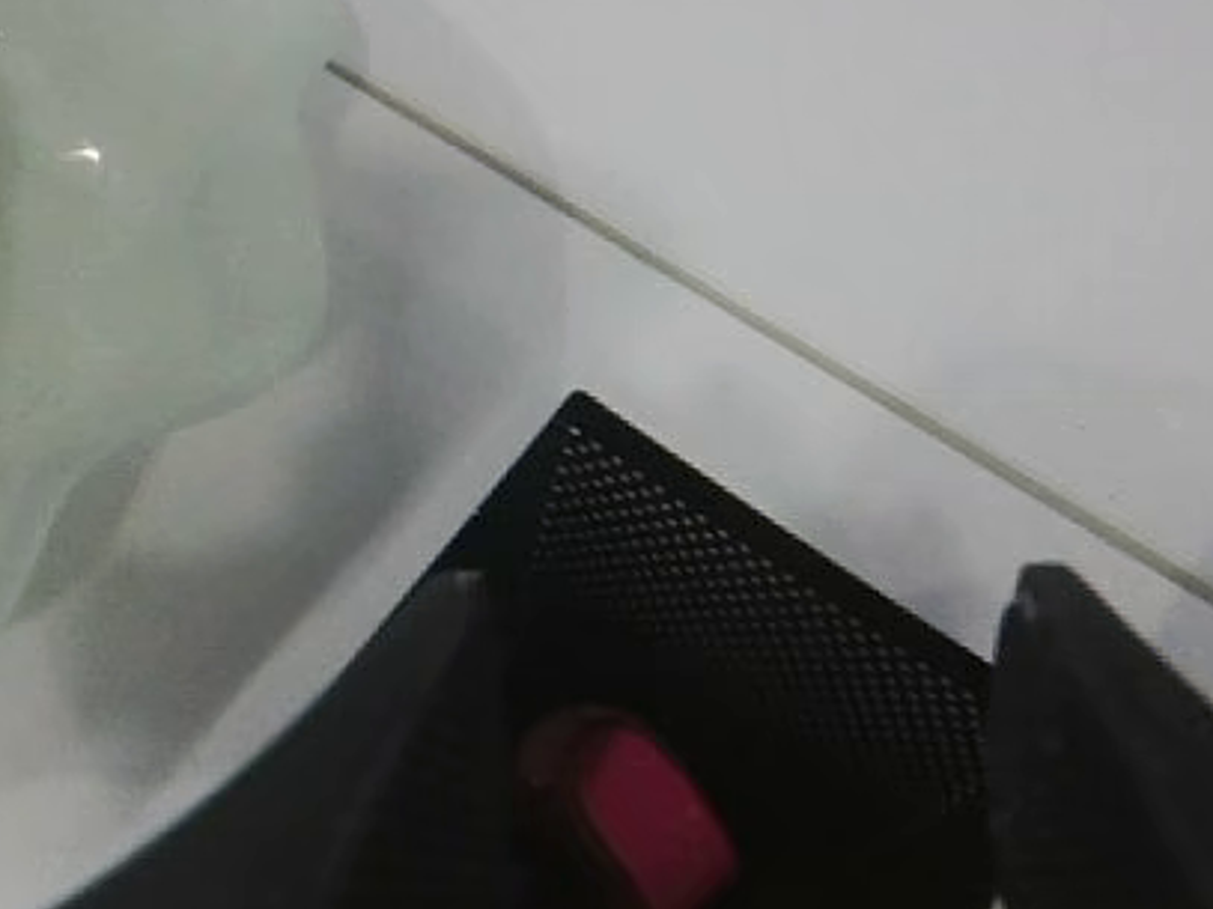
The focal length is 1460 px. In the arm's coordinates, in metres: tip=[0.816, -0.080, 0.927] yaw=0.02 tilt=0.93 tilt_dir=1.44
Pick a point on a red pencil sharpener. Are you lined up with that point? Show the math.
Red pencil sharpener: at (636, 830)
Going straight down, the gripper lands at: (577, 820)
Error right in the picture ≈ 0.009 m
Error up in the picture ≈ -0.001 m
Picture right, in the arm's axes = (cos(yaw), sin(yaw)) = (cos(0.02), sin(0.02)) = (1.000, 0.020)
Picture up, in the arm's axes = (-sin(yaw), cos(yaw)) = (-0.020, 1.000)
Move = error right × picture right + error up × picture up = 0.009 × (1.000, 0.020) + (-0.001) × (-0.020, 1.000) = (0.009, -0.001) m
Goal = tip + move = (0.816, -0.080) + (0.009, -0.001) = (0.825, -0.081) m
Length of the move = √(0.009² + (-0.001)²) = 0.009 m
Lined up (within 0.02 m)? 0.009 < 0.02, so yes
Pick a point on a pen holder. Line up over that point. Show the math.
Pen holder: at (812, 675)
Going straight down, the gripper lands at: (577, 820)
Error right in the picture ≈ 0.024 m
Error up in the picture ≈ 0.012 m
Picture right, in the arm's axes = (cos(yaw), sin(yaw)) = (cos(0.02), sin(0.02)) = (1.000, 0.020)
Picture up, in the arm's axes = (-sin(yaw), cos(yaw)) = (-0.020, 1.000)
Move = error right × picture right + error up × picture up = 0.024 × (1.000, 0.020) + 0.012 × (-0.020, 1.000) = (0.024, 0.012) m
Goal = tip + move = (0.816, -0.080) + (0.024, 0.012) = (0.840, -0.068) m
Length of the move = √(0.024² + 0.012²) = 0.027 m
Lined up already (within 0.02 m)? 0.027 ≥ 0.02, so no
